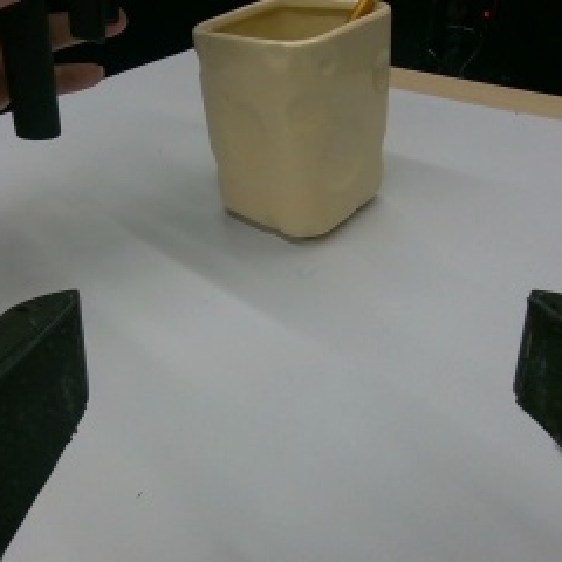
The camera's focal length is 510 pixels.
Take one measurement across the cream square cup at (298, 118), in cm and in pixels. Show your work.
Real span ≈ 9.7 cm
Opposite edges: (207, 118), (385, 118)
Apparent span = 385 − 207 = 178 px
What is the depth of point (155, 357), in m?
0.23
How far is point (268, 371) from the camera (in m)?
0.22
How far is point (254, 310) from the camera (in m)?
0.25
